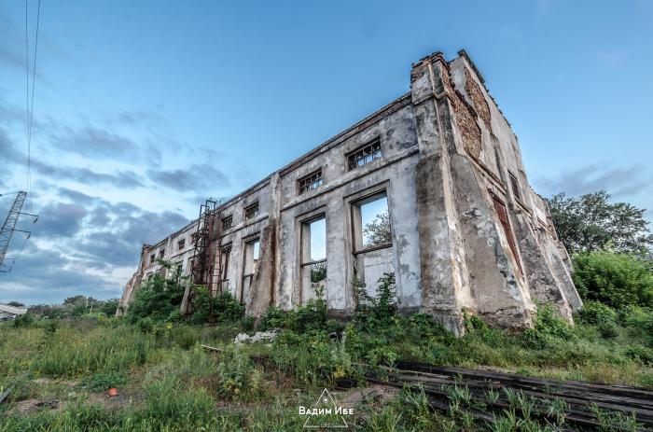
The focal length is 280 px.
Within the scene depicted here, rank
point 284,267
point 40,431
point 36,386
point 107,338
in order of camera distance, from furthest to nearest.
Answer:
point 284,267, point 107,338, point 36,386, point 40,431

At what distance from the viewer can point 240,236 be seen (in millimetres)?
13031

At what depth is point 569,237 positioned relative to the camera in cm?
1928

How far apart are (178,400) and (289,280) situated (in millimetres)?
7171

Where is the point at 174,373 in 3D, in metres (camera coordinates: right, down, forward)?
(-2.03, 2.12, 3.82)

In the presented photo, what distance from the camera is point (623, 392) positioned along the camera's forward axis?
2.67 meters

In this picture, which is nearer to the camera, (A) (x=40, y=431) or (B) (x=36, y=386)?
(A) (x=40, y=431)

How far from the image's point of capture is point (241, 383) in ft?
11.0

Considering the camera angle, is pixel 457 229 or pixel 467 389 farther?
pixel 457 229

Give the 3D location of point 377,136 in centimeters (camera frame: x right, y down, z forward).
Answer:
(154, -240, 862)

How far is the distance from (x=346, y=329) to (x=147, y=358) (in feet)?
11.8

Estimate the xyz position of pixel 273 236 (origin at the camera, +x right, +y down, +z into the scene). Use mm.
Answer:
(-1995, 777, 10781)

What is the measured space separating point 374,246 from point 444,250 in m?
2.25

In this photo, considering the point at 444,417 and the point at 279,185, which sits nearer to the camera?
the point at 444,417

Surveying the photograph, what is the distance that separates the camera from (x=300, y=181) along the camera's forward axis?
432 inches

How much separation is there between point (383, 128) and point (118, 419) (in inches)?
323

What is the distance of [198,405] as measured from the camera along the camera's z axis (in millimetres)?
2682

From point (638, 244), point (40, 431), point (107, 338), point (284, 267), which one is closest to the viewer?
point (40, 431)

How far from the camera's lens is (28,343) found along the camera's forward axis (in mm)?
6855

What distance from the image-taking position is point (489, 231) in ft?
20.8

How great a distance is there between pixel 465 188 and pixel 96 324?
14.7 m

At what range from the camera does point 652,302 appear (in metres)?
8.66

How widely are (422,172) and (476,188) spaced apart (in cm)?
128
